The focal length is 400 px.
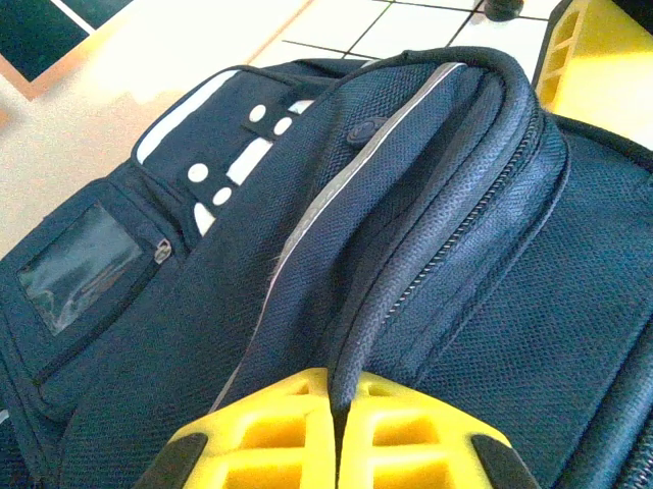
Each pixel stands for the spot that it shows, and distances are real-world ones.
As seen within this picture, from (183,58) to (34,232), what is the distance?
0.806 ft

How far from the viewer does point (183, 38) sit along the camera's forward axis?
433mm

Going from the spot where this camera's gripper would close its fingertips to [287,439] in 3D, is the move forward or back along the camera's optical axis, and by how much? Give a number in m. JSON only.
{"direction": "back", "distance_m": 0.021}

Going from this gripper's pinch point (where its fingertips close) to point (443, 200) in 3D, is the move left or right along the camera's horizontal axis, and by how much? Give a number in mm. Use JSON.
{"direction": "right", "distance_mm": 23}

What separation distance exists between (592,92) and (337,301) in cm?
12.5

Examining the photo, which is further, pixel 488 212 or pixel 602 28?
pixel 602 28

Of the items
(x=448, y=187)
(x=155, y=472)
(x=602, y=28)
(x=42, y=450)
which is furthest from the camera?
(x=42, y=450)

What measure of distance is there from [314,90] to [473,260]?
207 millimetres

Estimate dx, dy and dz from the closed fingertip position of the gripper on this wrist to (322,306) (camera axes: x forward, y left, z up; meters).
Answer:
(0.012, 0.002, 0.019)

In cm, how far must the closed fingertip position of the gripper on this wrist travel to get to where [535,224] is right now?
6.7

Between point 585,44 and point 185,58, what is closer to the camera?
point 585,44

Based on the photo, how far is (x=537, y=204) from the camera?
0.338 feet

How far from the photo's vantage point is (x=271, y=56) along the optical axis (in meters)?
0.477

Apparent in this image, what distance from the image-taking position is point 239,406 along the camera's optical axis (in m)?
0.073

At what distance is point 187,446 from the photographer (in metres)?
0.061

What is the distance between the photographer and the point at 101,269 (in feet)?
0.888

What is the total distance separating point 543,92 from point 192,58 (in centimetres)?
40.2

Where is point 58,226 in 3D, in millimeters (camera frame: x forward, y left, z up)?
(307, 204, 15)

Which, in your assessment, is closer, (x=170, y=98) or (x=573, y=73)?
(x=573, y=73)

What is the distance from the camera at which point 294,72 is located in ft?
0.996

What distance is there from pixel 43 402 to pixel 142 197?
14.5cm

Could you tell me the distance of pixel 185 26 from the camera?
1.414 ft

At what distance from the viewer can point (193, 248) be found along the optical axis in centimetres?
24.5

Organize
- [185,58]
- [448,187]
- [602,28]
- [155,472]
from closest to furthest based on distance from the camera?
[155,472] < [448,187] < [602,28] < [185,58]

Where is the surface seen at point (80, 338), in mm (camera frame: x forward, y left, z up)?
(245, 150, -56)

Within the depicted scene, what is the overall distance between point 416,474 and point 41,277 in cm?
31.3

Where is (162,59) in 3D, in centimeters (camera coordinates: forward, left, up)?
(42.5, 17.2, 19.9)
